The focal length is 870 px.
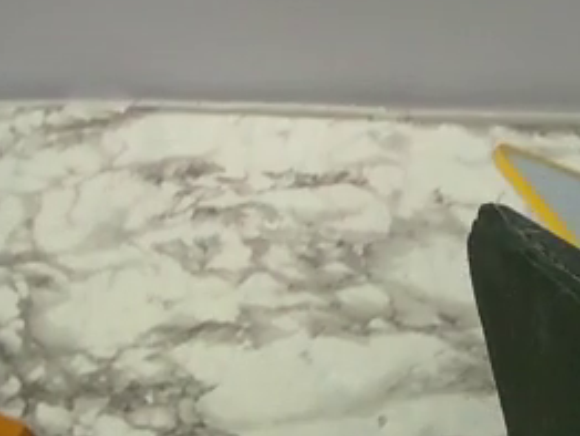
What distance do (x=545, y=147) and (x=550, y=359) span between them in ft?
2.171

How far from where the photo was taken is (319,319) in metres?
0.699

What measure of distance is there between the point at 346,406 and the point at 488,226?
20.67 inches

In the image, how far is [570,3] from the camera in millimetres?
670

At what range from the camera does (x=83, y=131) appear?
925mm

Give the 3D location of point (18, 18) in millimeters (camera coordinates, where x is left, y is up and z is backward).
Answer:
(285, 208, -882)

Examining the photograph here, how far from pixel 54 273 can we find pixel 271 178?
0.719ft

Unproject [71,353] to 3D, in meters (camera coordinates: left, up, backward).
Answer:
(0.185, -0.113, -0.745)

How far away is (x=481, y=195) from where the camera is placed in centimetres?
73.0

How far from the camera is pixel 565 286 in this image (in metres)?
0.105

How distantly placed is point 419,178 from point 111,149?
328mm

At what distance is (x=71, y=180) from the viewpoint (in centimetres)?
88.0

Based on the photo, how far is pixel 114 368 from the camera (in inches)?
28.49

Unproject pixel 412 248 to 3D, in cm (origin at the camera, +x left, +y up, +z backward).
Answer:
(-9.9, -2.3, -71.6)

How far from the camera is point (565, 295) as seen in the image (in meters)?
0.105

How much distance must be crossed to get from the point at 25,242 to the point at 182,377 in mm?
245

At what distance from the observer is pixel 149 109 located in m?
0.918

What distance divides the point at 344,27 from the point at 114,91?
0.305 m
